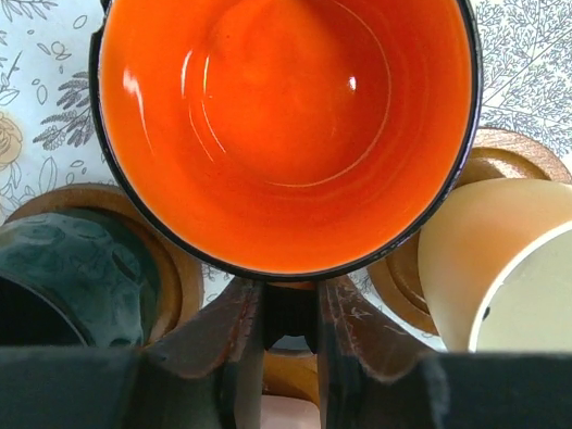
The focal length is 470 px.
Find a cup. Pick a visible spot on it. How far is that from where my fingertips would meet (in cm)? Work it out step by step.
Where the fingertips would meet: at (297, 271), depth ≈ 14.9 cm
Cup: at (287, 58), depth ≈ 14.5 cm
Ahead = object depth - fingertip depth = 14.5 - 14.9 = -0.4 cm
Right of the fingertips ≈ -0.3 cm
Down from the fingertips ≈ -6.7 cm
Straight-line distance = sqrt(ahead^2 + right^2 + down^2) = sqrt((-0.4)^2 + (-0.3)^2 + (-6.7)^2) = 6.7 cm
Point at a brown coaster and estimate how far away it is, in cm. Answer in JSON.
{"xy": [508, 155], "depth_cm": 22.3}
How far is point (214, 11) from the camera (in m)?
0.133
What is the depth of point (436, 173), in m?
0.110
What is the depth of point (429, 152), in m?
0.117
